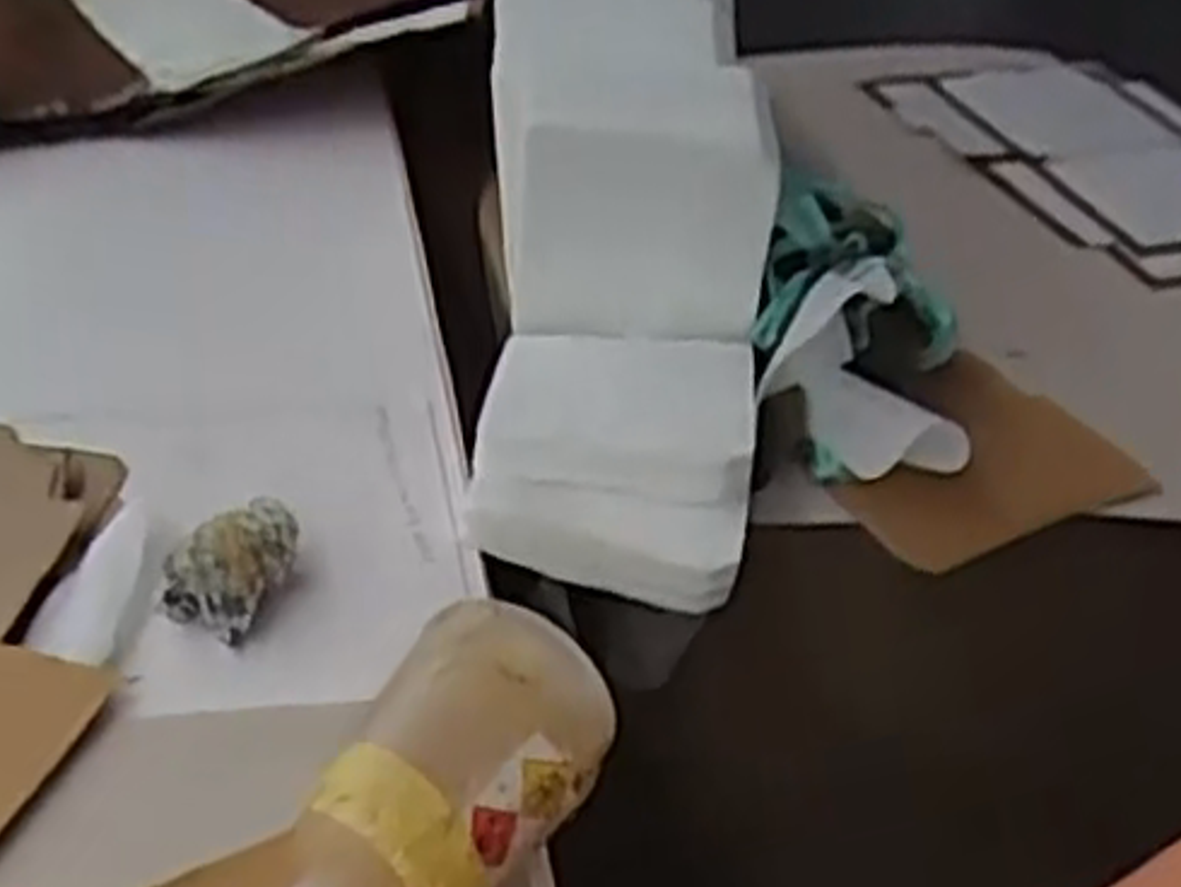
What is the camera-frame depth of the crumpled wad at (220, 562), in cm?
56.8
